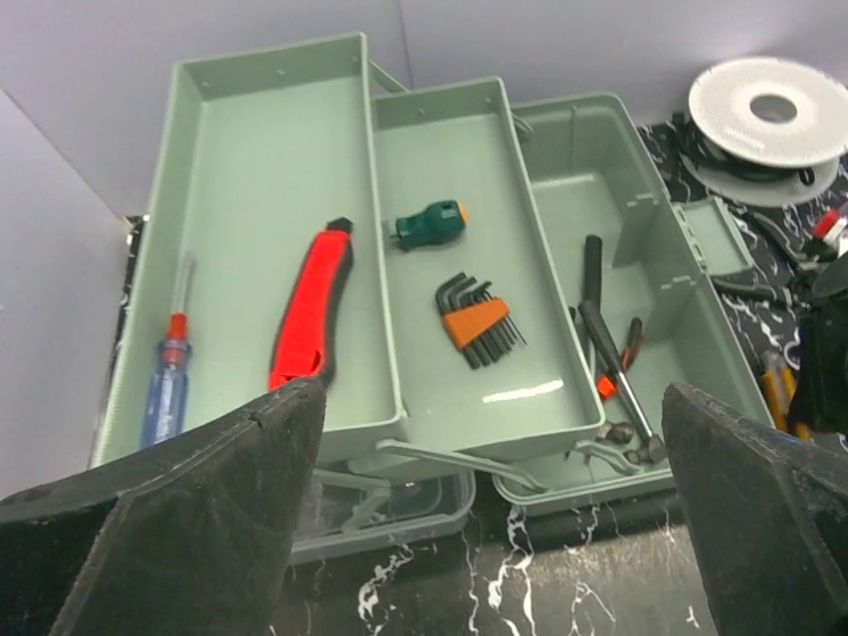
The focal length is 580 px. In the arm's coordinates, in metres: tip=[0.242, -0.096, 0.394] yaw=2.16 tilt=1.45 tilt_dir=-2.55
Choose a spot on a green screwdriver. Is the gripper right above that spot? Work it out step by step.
Green screwdriver: pixel (433, 225)
Where the gripper would land: (512, 595)
Offset right in the picture ≈ -0.062 m
Offset up in the picture ≈ 0.269 m
Picture right, in the arm's axes = (cos(yaw), sin(yaw)) = (cos(2.16), sin(2.16)) = (-0.556, 0.831)
Picture up, in the arm's axes = (-sin(yaw), cos(yaw)) = (-0.831, -0.556)
Move = offset right × picture right + offset up × picture up = -0.062 × (-0.556, 0.831) + 0.269 × (-0.831, -0.556) = (-0.189, -0.201) m
Target = tip + move = (0.242, -0.096) + (-0.189, -0.201) = (0.053, -0.297) m
Length of the move = √((-0.189)² + (-0.201)²) = 0.276 m
Lined up (within 0.02 m)? 0.276 ≥ 0.02, so no
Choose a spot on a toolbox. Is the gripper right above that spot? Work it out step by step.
Toolbox: pixel (293, 151)
Where the gripper would land: (512, 595)
Offset right in the picture ≈ -0.181 m
Offset up in the picture ≈ 0.321 m
Picture right, in the arm's axes = (cos(yaw), sin(yaw)) = (cos(2.16), sin(2.16)) = (-0.556, 0.831)
Picture up, in the arm's axes = (-sin(yaw), cos(yaw)) = (-0.831, -0.556)
Move = offset right × picture right + offset up × picture up = -0.181 × (-0.556, 0.831) + 0.321 × (-0.831, -0.556) = (-0.166, -0.329) m
Target = tip + move = (0.242, -0.096) + (-0.166, -0.329) = (0.076, -0.425) m
Length of the move = √((-0.166)² + (-0.329)²) = 0.369 m
Lined up (within 0.02 m)? 0.369 ≥ 0.02, so no
